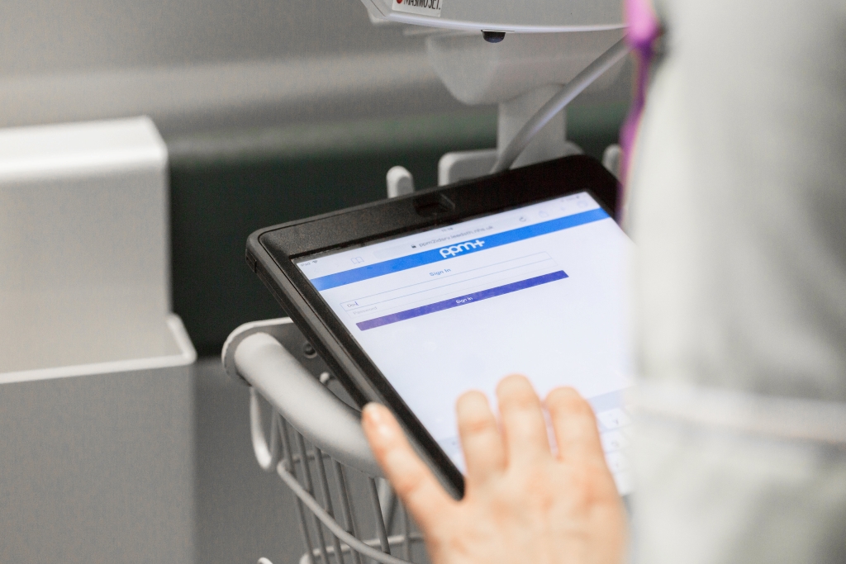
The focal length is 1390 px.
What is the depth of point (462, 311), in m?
0.634
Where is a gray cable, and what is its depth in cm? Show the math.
Location: (558, 103)
Edges: (491, 169), (624, 40)
Apparent span = sqrt((624 - 491)^2 + (169 - 40)^2) = 185 px
Physical span: about 9.3 cm
Distance = focal length * physical span / apparent span = 1390 * 9.3 / 185 = 69.9 cm
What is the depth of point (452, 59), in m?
0.745
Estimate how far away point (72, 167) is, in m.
0.883
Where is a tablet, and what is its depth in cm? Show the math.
Location: (463, 297)
Edges: (264, 281), (623, 301)
Apparent span = sqrt((623 - 264)^2 + (301 - 281)^2) = 360 px
Physical span: about 16.6 cm
Distance = focal length * physical span / apparent span = 1390 * 16.6 / 360 = 64.1 cm
